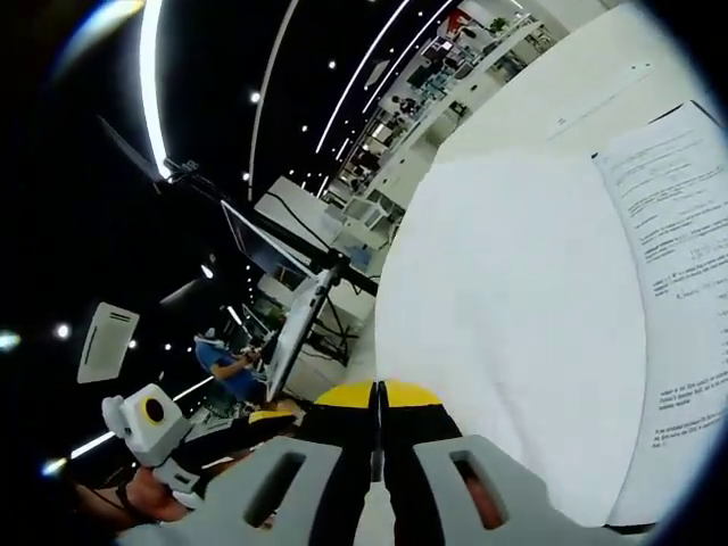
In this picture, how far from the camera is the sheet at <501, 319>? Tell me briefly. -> Approximately 19.4cm.
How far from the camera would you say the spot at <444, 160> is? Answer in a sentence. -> It's about 69.7cm away.
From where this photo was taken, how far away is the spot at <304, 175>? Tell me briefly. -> 514.7cm, roughly.
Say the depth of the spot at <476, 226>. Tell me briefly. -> 32.4cm.
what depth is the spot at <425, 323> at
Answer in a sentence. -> It's roughly 30.8cm from the lens.
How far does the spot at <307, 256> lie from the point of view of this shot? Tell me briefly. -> Roughly 56.7cm from the viewpoint.
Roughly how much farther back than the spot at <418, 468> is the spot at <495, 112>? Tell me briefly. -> Around 45.7cm, I think.
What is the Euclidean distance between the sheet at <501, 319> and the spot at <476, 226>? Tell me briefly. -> Close to 17.5cm.
